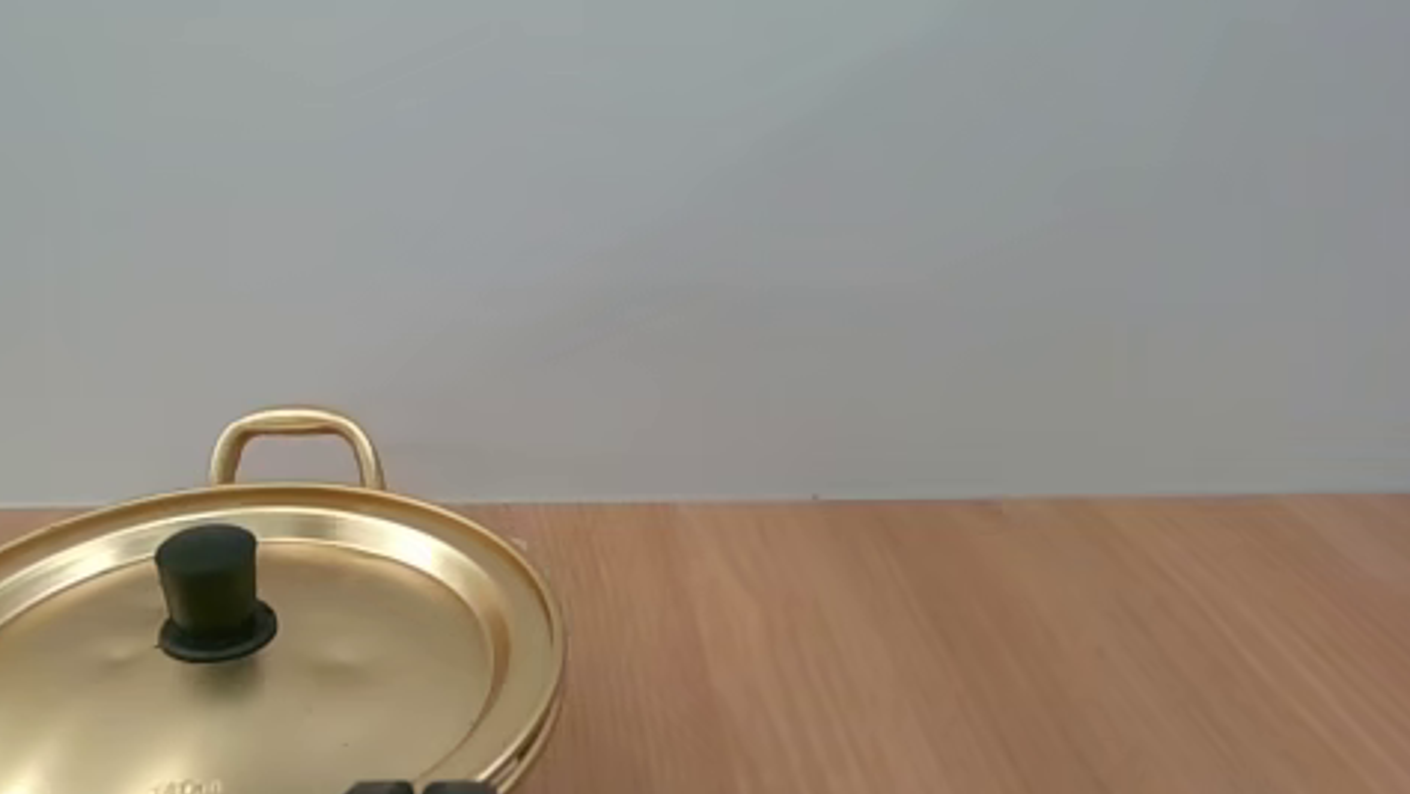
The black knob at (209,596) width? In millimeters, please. 20 millimeters.
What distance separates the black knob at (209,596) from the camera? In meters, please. 0.256 meters.
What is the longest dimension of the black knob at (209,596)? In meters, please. 0.031 meters.
